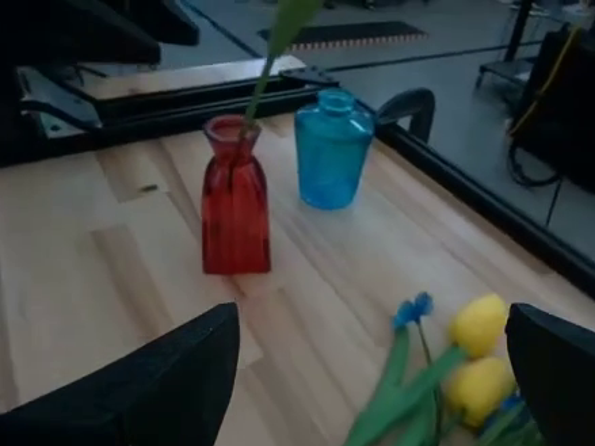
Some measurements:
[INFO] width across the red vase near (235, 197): 0.044 m
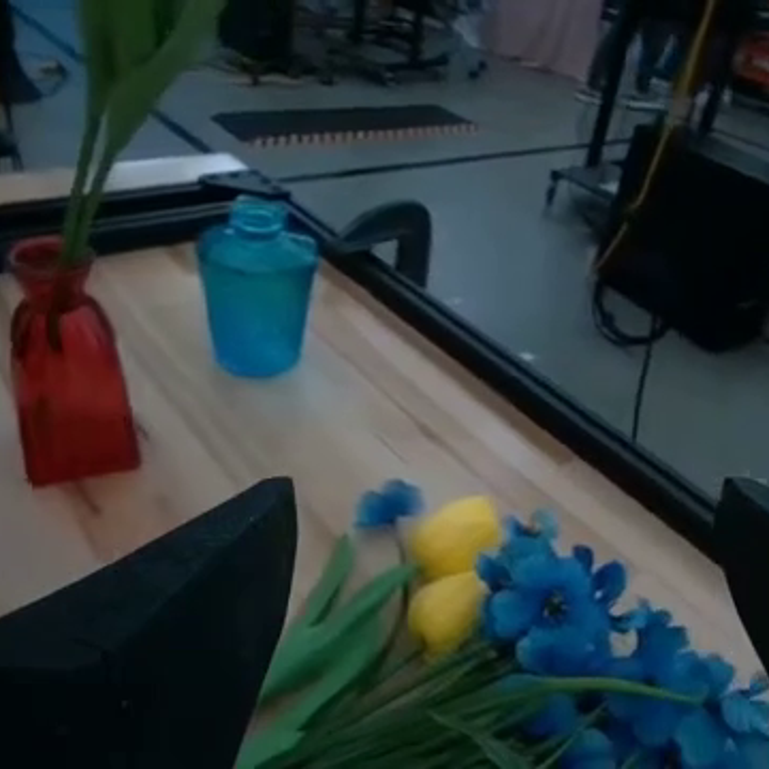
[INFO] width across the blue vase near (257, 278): 0.061 m
